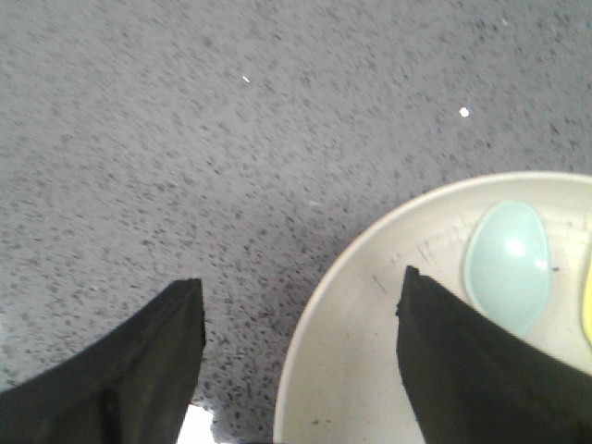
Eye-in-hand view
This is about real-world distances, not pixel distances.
the spot at pixel (32,368) → the spot at pixel (212,115) length ... 142 millimeters.
the spot at pixel (202,318) → the spot at pixel (478,104) length ... 177 millimeters.
the spot at pixel (265,198) → the spot at pixel (487,249) length ... 101 millimeters.
the spot at pixel (469,150) depth (from camera) ... 218 millimeters.
farther from viewpoint the spot at pixel (202,318) vs the spot at pixel (212,115) ... The spot at pixel (212,115).
